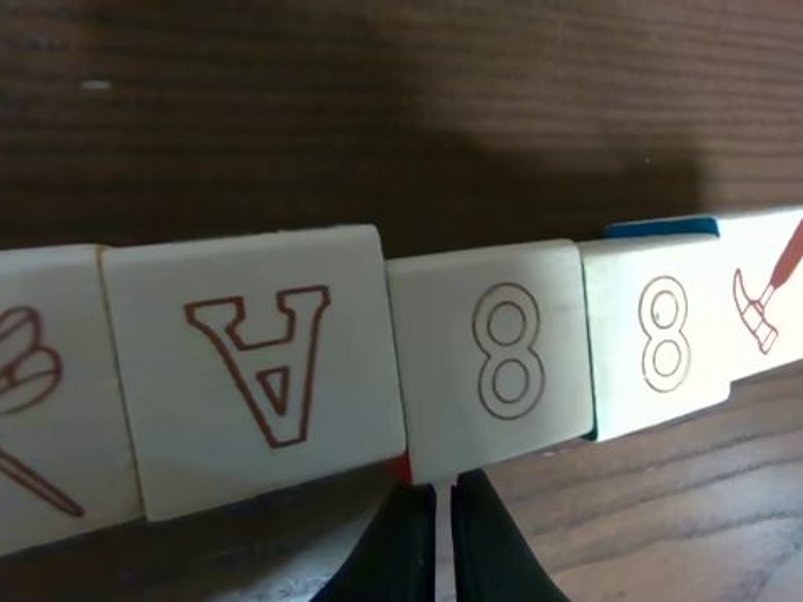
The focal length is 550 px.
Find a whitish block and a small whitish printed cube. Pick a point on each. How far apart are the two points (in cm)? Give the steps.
Whitish block: pixel (251, 316), depth ≈ 6.1 cm
Small whitish printed cube: pixel (22, 482), depth ≈ 5.2 cm
Gap in the image plane ≈ 2.5 cm
Depth gap = 6.1 − 5.2 = 0.9 cm
Total distance = √(gap in the image plane² + depth gap²) = √(2.5² + 0.9²) = 2.7 cm
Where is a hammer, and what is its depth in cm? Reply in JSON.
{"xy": [750, 306], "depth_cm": 9.6}
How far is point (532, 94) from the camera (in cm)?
11.0
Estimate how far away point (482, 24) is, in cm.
10.4
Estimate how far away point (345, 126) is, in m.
0.094
